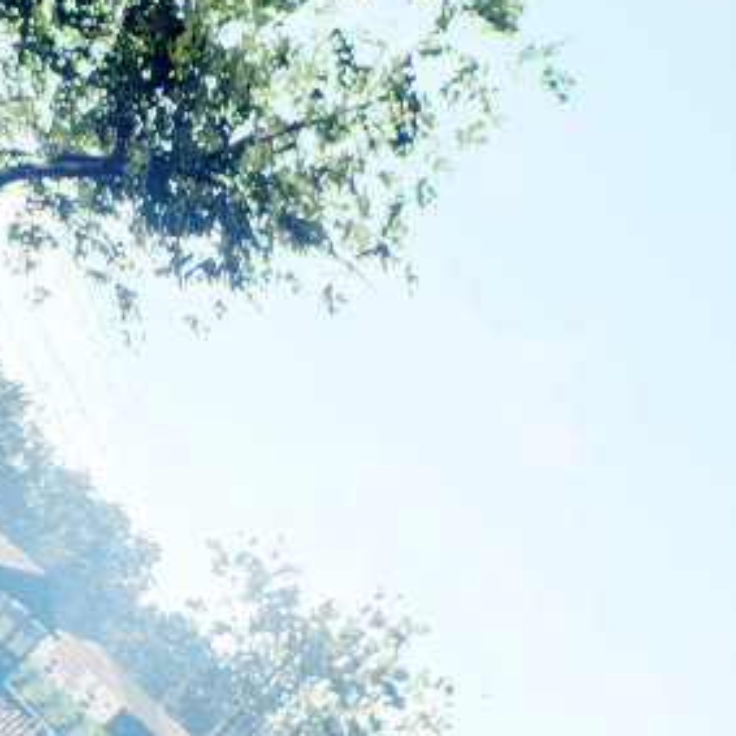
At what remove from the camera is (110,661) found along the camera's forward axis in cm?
6362

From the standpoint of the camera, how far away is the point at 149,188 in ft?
72.9

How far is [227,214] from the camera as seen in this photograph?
915 inches

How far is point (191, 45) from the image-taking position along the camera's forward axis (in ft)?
61.9

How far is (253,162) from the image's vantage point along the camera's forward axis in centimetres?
2265

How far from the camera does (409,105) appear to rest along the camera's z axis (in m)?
19.9

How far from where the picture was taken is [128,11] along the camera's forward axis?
19.3 metres

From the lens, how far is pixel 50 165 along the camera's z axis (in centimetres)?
2247

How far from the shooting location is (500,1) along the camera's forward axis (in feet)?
61.6
